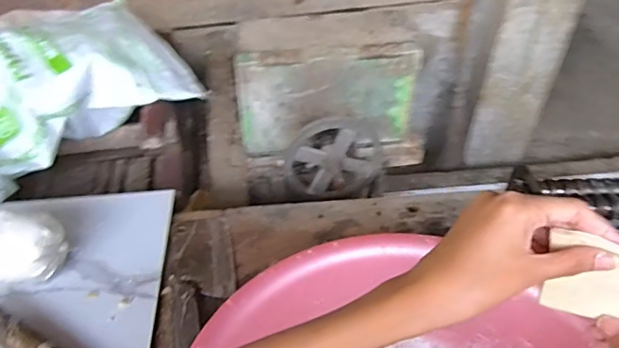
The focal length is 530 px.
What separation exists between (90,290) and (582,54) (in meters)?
2.530

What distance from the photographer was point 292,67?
3.420ft

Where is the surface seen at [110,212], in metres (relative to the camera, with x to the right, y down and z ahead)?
(-0.289, 0.058, 0.767)

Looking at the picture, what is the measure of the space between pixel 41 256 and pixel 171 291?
0.163 m

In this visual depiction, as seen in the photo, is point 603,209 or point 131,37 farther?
point 131,37

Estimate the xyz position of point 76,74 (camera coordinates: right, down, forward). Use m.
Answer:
(-0.509, -0.213, 1.184)

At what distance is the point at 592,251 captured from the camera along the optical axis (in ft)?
1.019

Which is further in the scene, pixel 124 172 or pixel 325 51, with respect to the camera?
pixel 124 172

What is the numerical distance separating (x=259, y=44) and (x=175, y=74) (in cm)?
38.0

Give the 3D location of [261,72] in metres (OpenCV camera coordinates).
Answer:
(-0.091, -0.189, 1.030)

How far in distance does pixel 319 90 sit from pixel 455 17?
3.119 ft

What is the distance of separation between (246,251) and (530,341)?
0.374 metres

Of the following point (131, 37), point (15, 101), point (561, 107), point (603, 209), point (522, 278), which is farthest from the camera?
point (561, 107)

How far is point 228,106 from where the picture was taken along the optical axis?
134.1 cm

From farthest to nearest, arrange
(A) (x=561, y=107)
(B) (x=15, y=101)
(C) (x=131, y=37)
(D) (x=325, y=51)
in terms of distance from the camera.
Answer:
(A) (x=561, y=107)
(C) (x=131, y=37)
(B) (x=15, y=101)
(D) (x=325, y=51)

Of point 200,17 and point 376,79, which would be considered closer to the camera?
point 376,79

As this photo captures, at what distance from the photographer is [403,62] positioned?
42.15 inches

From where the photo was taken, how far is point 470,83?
6.221ft

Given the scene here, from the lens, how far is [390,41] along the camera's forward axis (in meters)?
1.012

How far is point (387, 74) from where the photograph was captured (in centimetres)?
108.2

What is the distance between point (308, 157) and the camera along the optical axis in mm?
1046

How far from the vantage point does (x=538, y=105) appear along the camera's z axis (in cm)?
186.7

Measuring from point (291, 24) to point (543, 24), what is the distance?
38.91 inches
